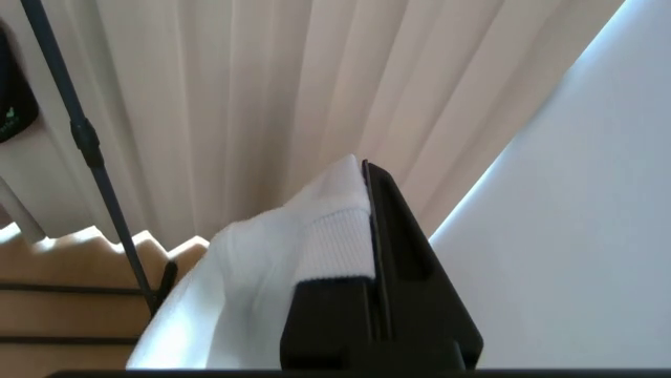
I need the actual distance from pixel column 142, row 303 to pixel column 524, row 71, not the on-screen one.

134.5 centimeters

From the camera, how far is pixel column 23, row 227?

110.9 centimeters

Looking at this photo, what's the depth of pixel column 252, row 86?

81.0 centimeters

